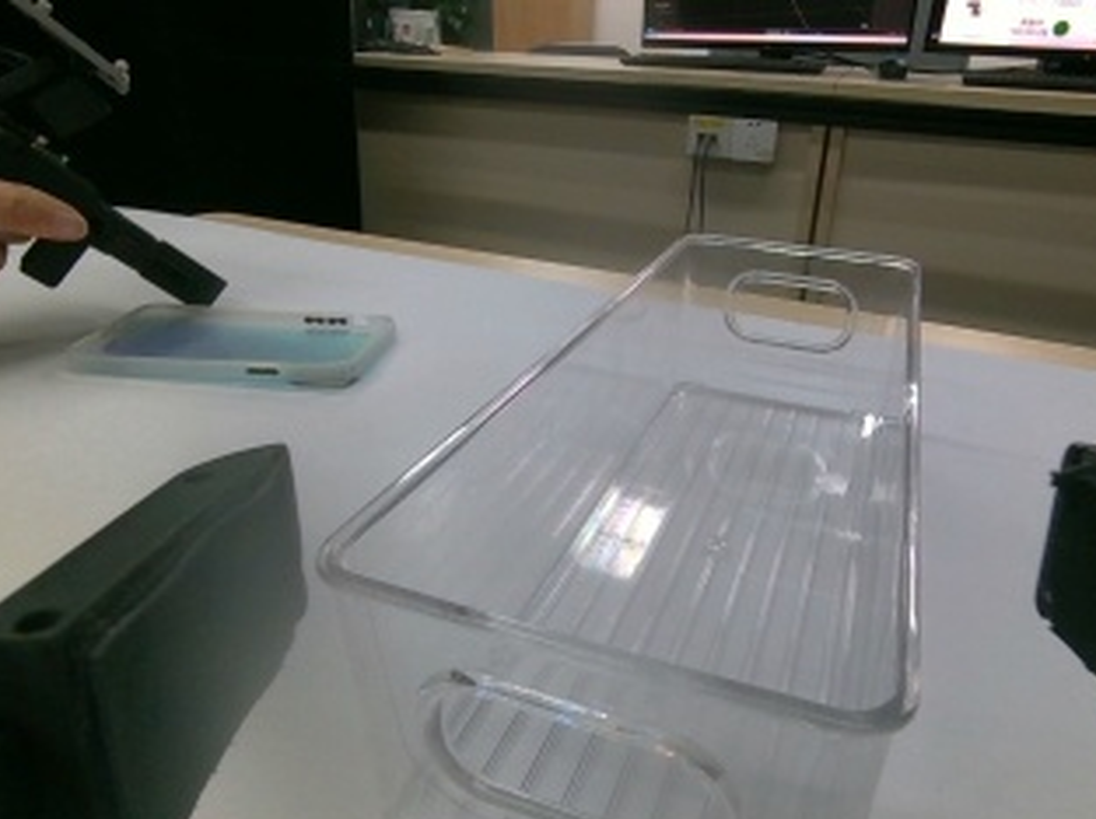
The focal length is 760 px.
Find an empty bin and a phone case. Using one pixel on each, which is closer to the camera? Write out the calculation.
Empty bin: at (684, 509), depth ~ 27.9 cm
Phone case: at (236, 348), depth ~ 38.4 cm
Depths: 27.9 < 38.4
Answer: empty bin
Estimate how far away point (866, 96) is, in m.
1.043
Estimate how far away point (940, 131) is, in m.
1.030
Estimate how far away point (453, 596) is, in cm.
18.7
